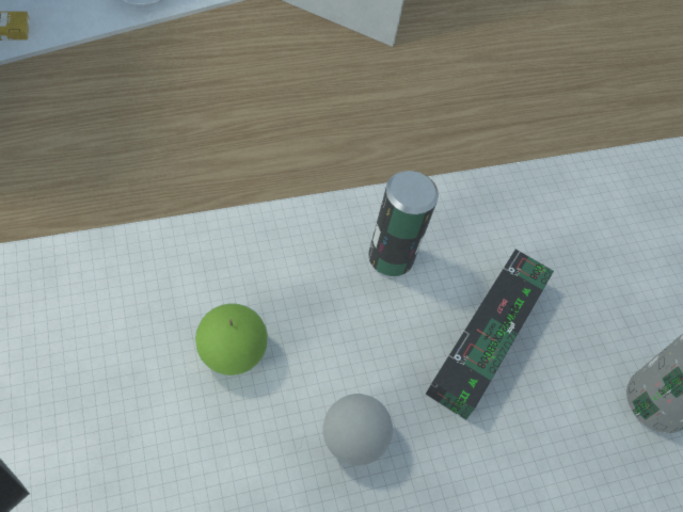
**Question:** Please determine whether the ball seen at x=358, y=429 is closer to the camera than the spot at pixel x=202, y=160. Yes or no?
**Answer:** yes

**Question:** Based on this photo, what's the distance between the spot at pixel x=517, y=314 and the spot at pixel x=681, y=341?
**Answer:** ~16.3 centimeters

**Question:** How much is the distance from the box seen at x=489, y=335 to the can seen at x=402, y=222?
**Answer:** ~15.2 centimeters

